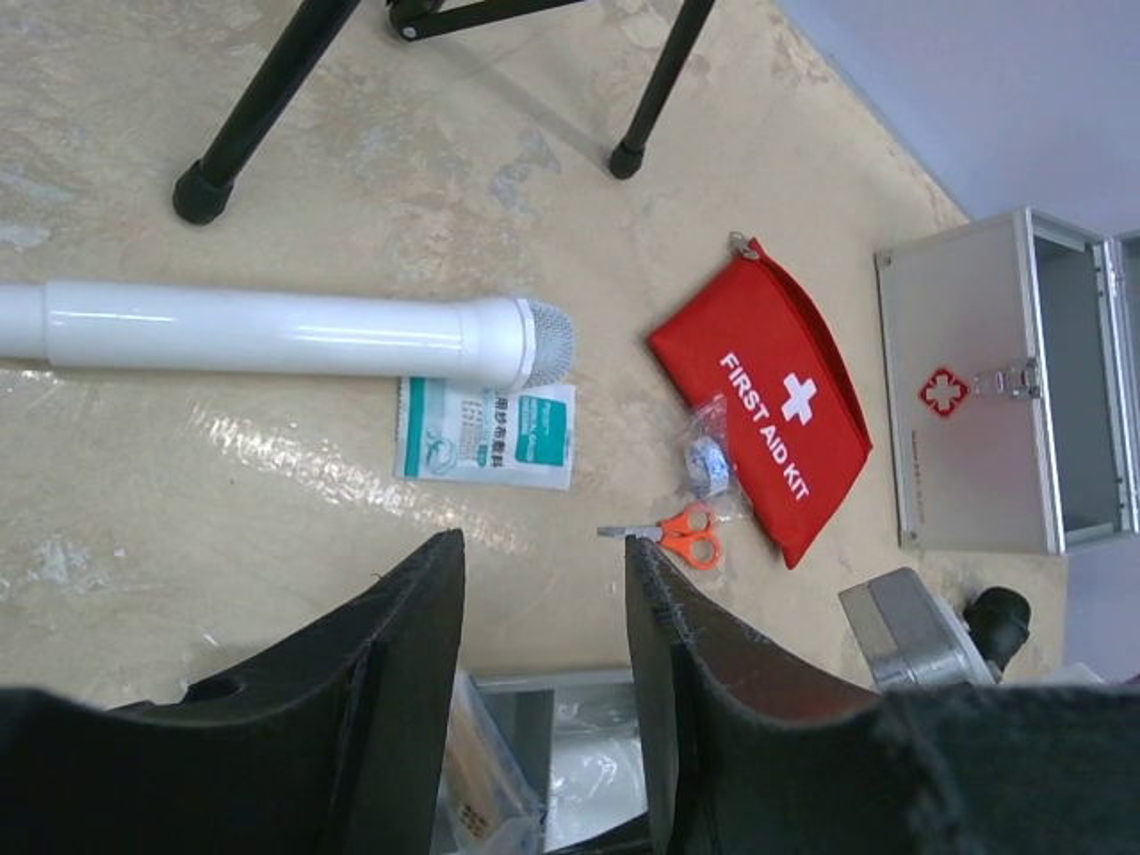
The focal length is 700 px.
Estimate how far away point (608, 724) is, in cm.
37.8
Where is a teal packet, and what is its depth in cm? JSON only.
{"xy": [456, 435], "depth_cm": 34.4}
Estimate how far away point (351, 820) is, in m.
0.07
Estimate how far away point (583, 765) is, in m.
0.35
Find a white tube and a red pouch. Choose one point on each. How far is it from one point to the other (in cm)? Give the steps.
White tube: pixel (104, 325), depth ≈ 24.2 cm
Red pouch: pixel (750, 339), depth ≈ 44.3 cm
Gap across the image ≈ 27.7 cm
Depth gap = 44.3 - 24.2 = 20.1 cm
Distance = √(gap across the image² + depth gap²) = √(27.7² + 20.1²) = 34.2 cm
